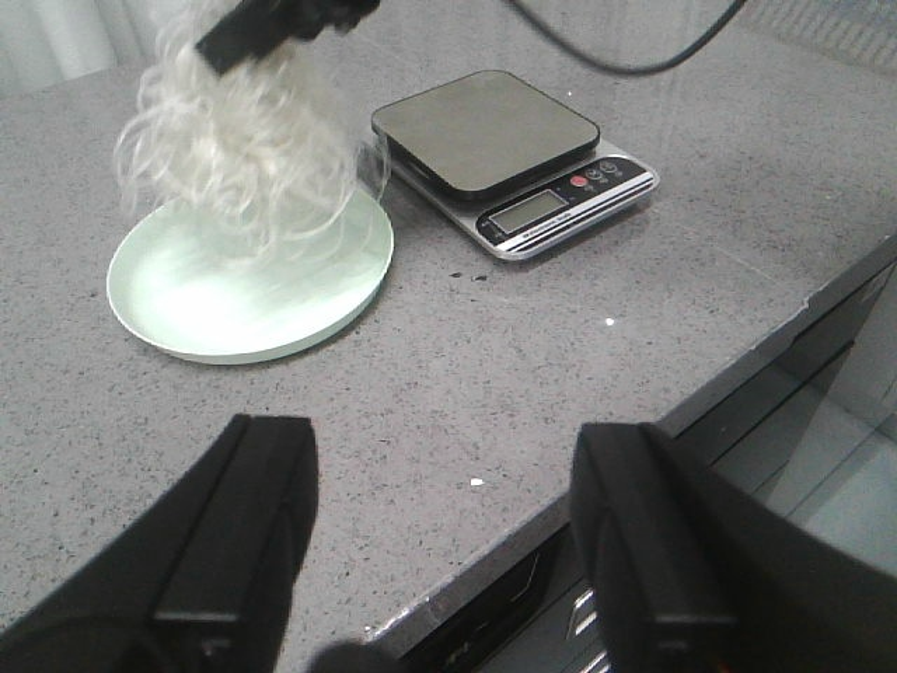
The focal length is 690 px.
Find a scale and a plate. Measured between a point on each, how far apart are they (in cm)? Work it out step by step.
Scale: at (519, 168), depth ≈ 48.3 cm
Plate: at (210, 307), depth ≈ 43.8 cm
Offset across the image ≈ 22.3 cm
Depth offset = 48.3 − 43.8 = 4.5 cm
Straight-line distance = √(offset across the image² + depth offset²) = √(22.3² + 4.5²) = 22.7 cm
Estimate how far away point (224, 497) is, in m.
0.090
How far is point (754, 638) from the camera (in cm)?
7.4
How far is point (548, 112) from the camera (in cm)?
53.6
